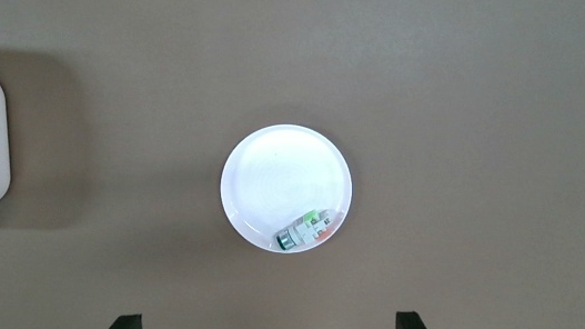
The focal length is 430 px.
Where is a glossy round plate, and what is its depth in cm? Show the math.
Pixel: (284, 173)
Opposite edges: (221, 188), (351, 188)
Apparent size = 351 - 221 = 130 px
True size ≈ 18.4 cm
Distance = focal length × true size / apparent size = 430 × 18.4 / 130 = 60.9 cm
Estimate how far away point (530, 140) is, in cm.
60.5
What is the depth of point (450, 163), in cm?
61.3
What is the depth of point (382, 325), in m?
0.655
